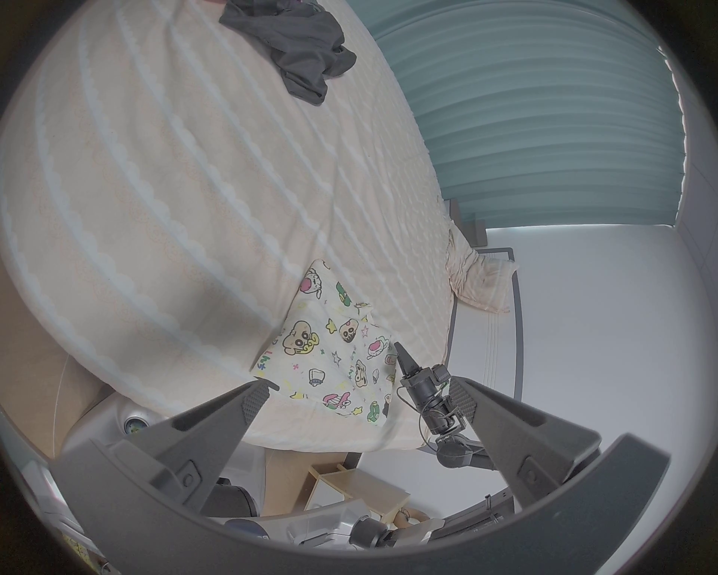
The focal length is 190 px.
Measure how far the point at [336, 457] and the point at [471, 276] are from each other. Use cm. 142.6 centimeters.
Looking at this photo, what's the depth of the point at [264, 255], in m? 0.237 meters.
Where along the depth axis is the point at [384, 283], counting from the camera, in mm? 482 millimeters.
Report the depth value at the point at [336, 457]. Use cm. 93.5 centimeters.
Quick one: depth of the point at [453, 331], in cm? 114.4 centimeters.
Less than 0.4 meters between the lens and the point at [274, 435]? Yep.
